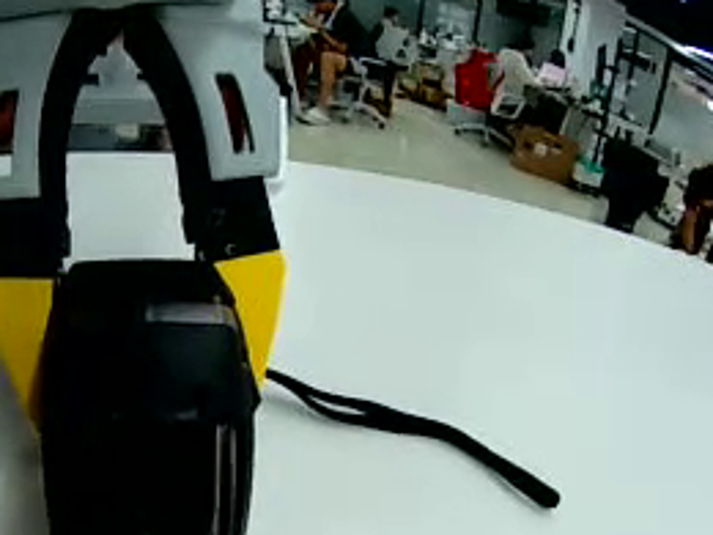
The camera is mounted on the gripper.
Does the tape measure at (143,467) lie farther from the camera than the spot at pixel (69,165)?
no

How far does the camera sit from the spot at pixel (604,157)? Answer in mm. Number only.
4497

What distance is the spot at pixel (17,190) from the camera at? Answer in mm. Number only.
137

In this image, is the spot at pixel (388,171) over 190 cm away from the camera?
yes

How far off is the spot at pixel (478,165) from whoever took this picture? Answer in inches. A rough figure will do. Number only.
165

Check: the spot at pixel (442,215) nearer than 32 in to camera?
yes

